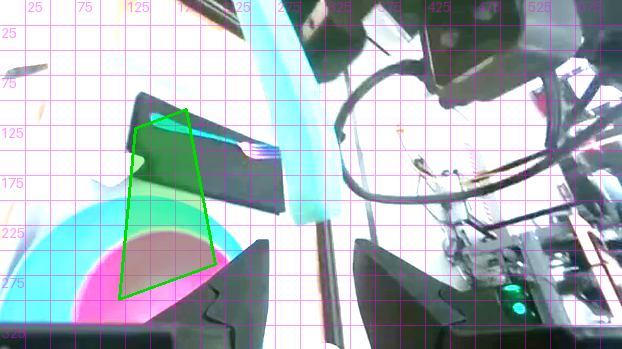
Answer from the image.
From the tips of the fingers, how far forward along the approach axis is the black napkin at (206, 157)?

35.9cm

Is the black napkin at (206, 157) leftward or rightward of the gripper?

Left

